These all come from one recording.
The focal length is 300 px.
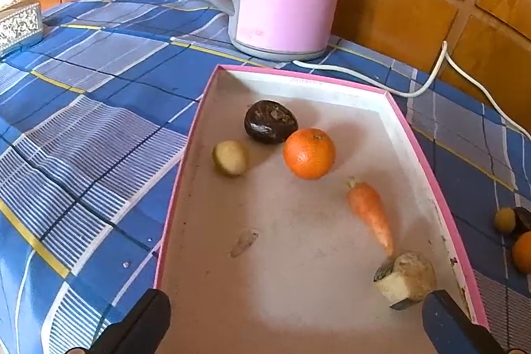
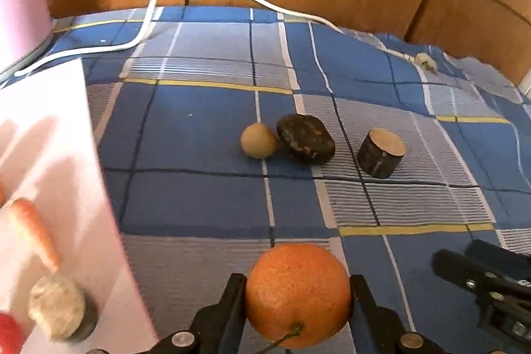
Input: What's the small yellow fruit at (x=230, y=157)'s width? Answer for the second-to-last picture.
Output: 0.025 m
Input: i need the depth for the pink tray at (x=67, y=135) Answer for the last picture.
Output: 0.179 m
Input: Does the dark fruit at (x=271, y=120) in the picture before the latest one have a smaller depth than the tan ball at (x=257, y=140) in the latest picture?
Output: No
